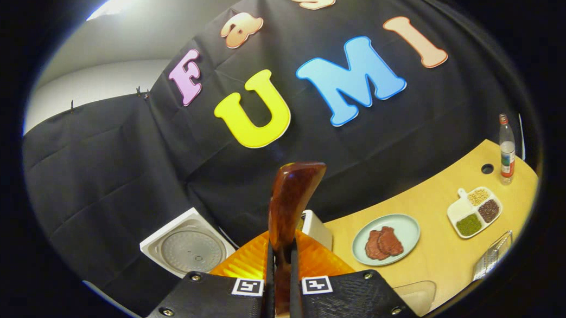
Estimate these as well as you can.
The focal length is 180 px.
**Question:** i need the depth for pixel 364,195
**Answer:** Depth: 66 cm.

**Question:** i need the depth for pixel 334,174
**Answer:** Depth: 68 cm.

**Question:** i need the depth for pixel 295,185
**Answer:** Depth: 8 cm.

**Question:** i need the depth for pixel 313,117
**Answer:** Depth: 63 cm.

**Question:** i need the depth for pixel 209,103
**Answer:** Depth: 76 cm.

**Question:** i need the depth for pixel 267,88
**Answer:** Depth: 65 cm.

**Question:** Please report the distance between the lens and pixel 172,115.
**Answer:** 87 cm.

